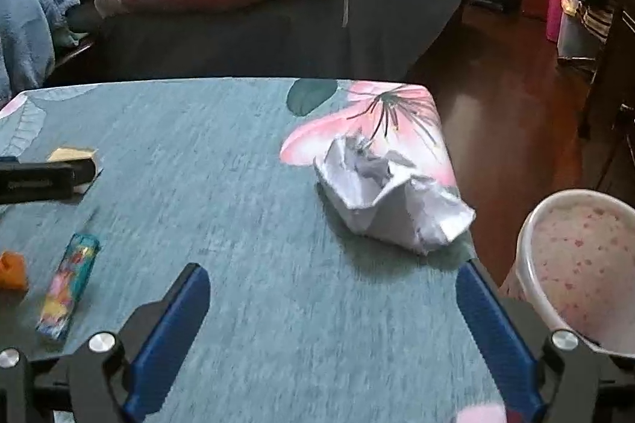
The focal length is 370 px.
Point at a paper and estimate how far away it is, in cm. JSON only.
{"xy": [382, 197], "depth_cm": 19.8}
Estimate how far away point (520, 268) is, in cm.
29.8
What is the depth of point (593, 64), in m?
1.528
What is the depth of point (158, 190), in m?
0.253
